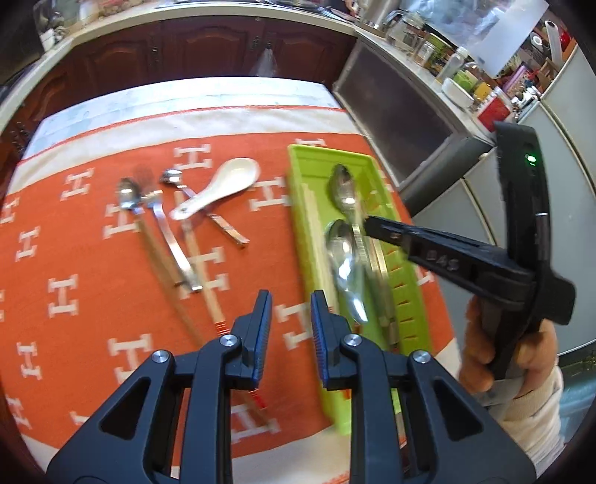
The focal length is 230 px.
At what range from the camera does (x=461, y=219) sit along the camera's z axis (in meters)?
0.518

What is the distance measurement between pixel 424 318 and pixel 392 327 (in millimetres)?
41

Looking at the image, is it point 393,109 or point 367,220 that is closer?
point 367,220

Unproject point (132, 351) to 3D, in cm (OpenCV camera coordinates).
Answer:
(-14.9, 10.9, 15.6)

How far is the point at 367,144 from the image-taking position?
1.251ft

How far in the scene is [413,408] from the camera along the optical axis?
0.048 meters

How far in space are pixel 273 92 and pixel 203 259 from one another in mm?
354

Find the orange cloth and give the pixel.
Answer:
(93, 261)

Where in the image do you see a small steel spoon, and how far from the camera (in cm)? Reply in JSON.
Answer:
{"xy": [171, 178], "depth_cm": 23.9}

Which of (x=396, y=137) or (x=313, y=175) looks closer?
(x=313, y=175)

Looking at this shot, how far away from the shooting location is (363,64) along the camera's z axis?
70.2 cm

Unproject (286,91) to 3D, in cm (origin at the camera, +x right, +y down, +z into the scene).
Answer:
(-1.0, -29.0, 40.1)

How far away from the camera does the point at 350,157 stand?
283 mm

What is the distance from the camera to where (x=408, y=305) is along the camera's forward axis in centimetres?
22.1

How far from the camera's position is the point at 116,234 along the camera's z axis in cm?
19.7

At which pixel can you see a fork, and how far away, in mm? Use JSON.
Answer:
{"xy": [157, 203], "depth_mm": 223}

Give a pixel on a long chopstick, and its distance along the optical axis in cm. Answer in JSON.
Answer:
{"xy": [203, 276], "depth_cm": 20.9}

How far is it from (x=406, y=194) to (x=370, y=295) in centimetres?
58.2

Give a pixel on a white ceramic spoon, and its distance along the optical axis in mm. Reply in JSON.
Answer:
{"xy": [220, 186], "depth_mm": 248}

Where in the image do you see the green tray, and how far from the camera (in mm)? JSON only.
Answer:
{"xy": [298, 194], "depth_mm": 229}

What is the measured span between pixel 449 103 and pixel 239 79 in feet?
1.840

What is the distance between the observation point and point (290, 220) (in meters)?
0.264

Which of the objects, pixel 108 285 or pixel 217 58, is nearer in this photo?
pixel 108 285
